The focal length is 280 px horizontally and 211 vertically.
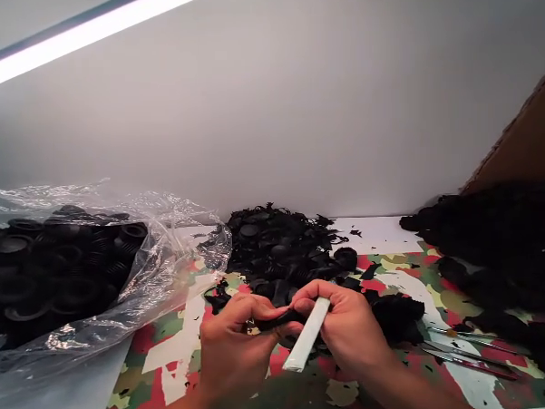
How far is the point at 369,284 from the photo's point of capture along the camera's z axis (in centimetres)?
43.1

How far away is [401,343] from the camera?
1.073ft

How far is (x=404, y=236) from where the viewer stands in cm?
53.3

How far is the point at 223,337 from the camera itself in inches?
9.25

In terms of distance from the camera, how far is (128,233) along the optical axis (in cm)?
41.1

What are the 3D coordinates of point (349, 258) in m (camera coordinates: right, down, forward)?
(0.125, 0.117, 0.448)

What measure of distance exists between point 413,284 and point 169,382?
373 mm

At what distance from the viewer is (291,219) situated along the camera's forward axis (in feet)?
1.74

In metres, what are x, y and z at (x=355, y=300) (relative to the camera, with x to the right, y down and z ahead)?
(0.079, 0.123, 0.260)

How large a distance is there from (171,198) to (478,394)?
0.51 m

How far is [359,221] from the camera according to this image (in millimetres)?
580

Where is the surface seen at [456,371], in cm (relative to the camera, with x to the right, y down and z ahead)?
(21.6, 26.1, 30.6)

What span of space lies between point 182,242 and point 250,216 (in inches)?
5.43

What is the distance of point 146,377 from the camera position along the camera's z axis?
1.022 feet

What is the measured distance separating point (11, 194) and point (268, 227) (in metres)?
0.36

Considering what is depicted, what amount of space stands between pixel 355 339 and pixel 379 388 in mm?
54

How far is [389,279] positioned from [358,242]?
0.11 m

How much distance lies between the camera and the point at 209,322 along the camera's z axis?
0.25 meters
